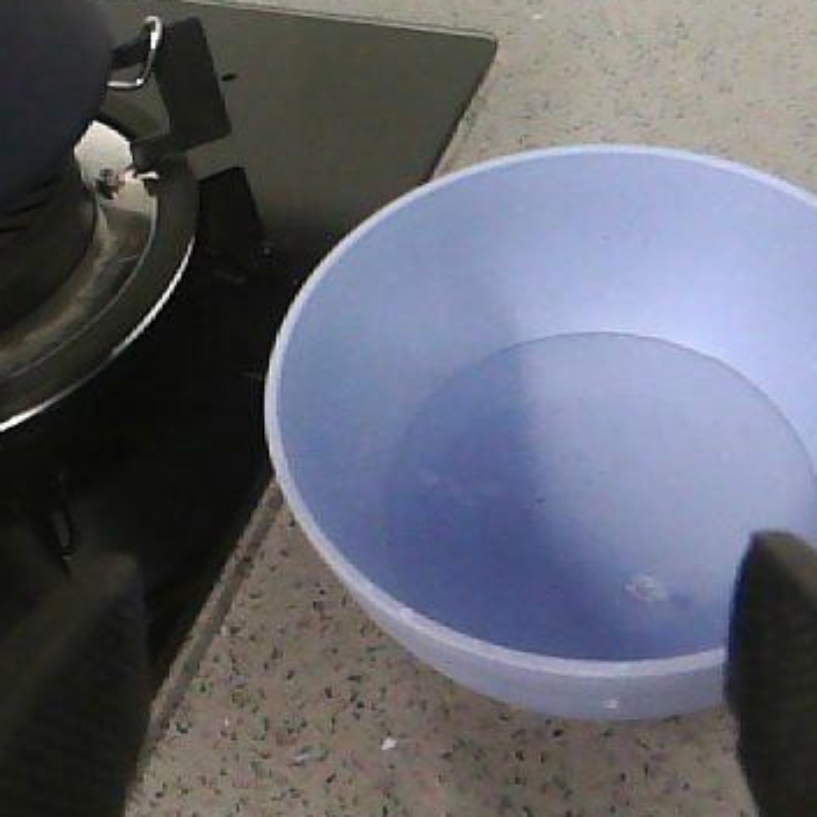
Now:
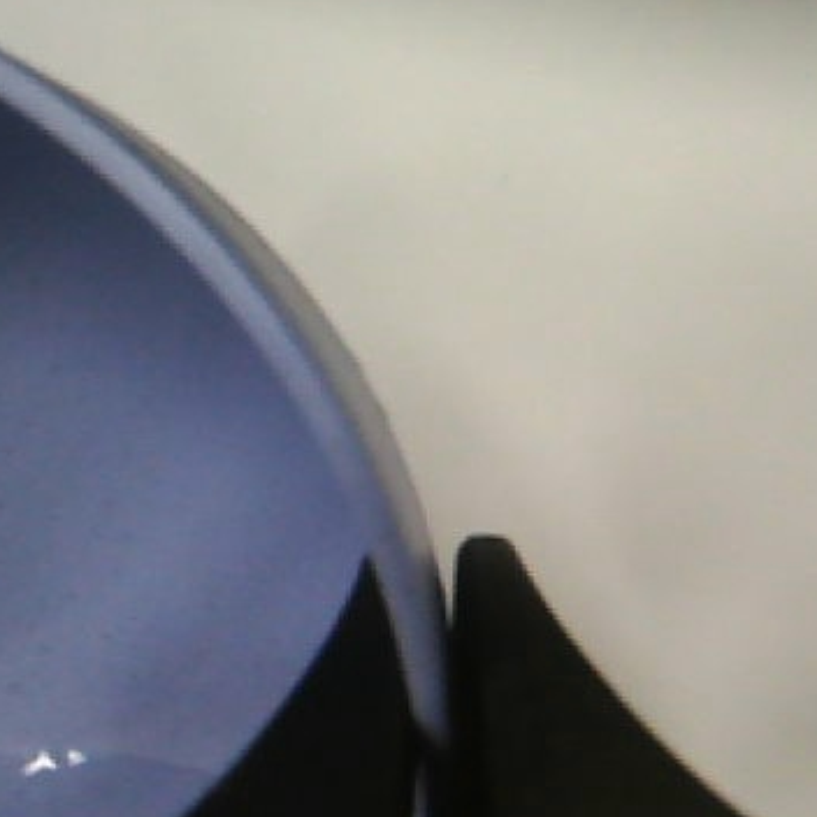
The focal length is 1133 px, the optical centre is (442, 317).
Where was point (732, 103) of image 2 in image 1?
out of view
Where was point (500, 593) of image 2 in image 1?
on the gripper
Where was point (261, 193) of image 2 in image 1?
out of view
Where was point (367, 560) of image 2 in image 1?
on the gripper
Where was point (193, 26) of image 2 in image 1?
out of view
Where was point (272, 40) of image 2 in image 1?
out of view
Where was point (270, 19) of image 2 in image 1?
out of view
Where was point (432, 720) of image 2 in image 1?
on the gripper
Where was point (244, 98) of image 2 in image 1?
out of view
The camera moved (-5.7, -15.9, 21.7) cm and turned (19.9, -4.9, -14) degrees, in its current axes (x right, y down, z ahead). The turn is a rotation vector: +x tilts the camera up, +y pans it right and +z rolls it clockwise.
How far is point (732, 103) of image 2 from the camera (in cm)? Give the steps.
Match in image 1: out of view, so can't triangulate
Depth ≈ 29.3 cm
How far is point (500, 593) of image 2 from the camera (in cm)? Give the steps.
Match in image 1: it moves with the camera, so can't triangulate
Depth ≈ 10.0 cm
